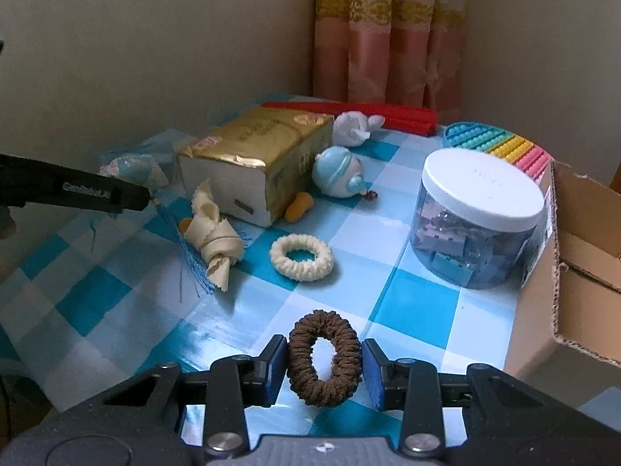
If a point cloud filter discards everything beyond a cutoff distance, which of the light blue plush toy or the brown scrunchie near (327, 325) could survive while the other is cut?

the brown scrunchie

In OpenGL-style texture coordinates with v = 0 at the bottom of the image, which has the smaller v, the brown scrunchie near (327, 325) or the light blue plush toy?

the brown scrunchie

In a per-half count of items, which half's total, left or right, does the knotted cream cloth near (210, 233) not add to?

right

